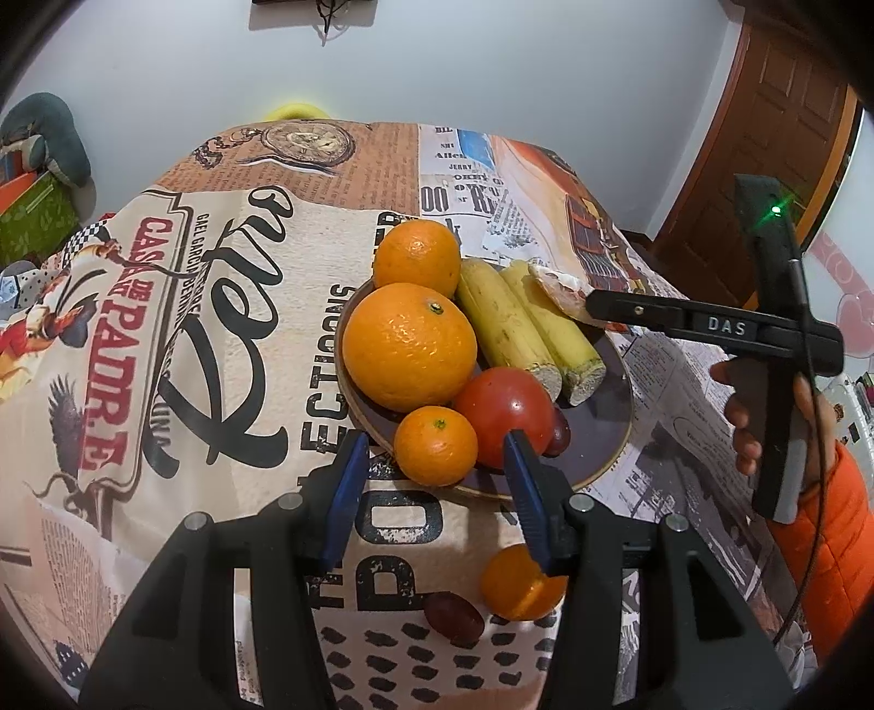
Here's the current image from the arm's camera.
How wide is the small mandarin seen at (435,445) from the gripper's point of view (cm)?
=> About 3.4 centimetres, judging by the image.
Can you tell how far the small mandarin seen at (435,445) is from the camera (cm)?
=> That's 12.4 centimetres.
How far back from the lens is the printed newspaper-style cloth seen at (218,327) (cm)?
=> It's about 18.3 centimetres away.
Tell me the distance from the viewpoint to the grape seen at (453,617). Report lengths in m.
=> That's 0.104 metres.
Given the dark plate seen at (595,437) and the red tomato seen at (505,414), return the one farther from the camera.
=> The dark plate is farther.
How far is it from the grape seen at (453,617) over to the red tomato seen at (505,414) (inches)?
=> They're about 3.6 inches apart.
